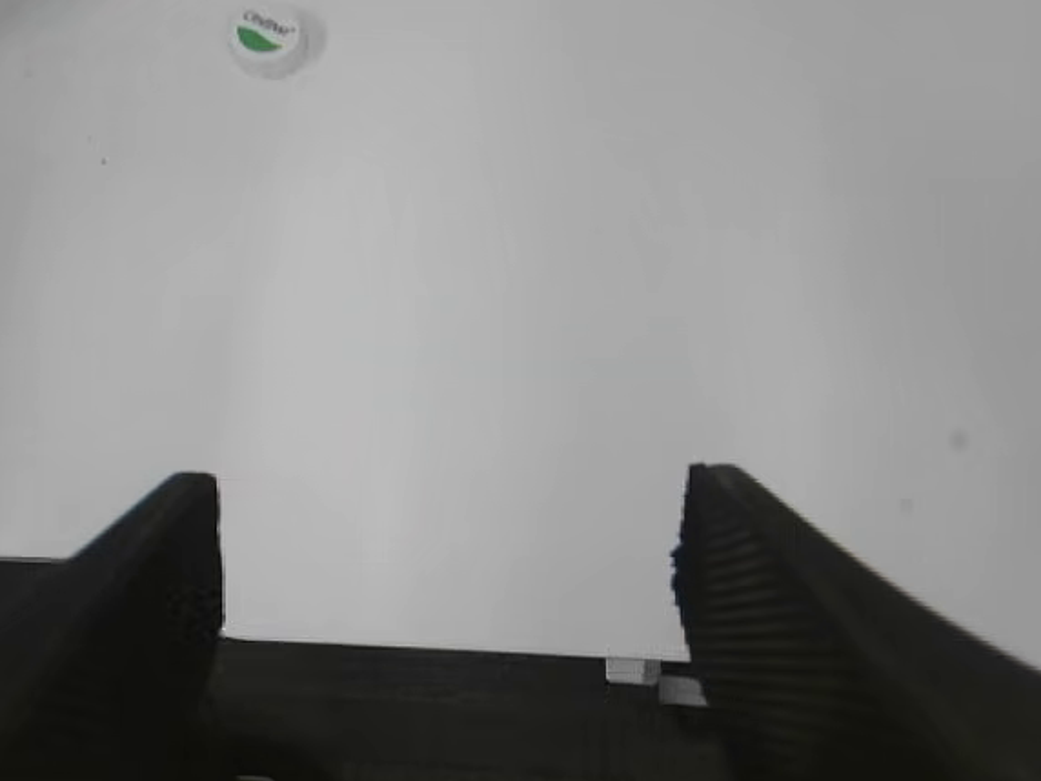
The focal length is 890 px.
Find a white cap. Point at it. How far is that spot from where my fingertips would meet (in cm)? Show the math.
Where the fingertips would meet: at (454, 536), depth ≈ 12.1 cm
White cap: at (266, 31), depth ≈ 40.7 cm
Forward = object depth - fingertip depth = 40.7 - 12.1 = 28.6 cm
Right of the fingertips ≈ -8.8 cm
Down from the fingertips ≈ -16.9 cm
Total distance = √(forward² + right² + down²) = √(28.6² + (-8.8)² + (-16.9)²) = 34.4 cm
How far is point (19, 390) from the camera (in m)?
0.356
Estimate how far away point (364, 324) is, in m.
0.365
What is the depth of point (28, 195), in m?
0.385
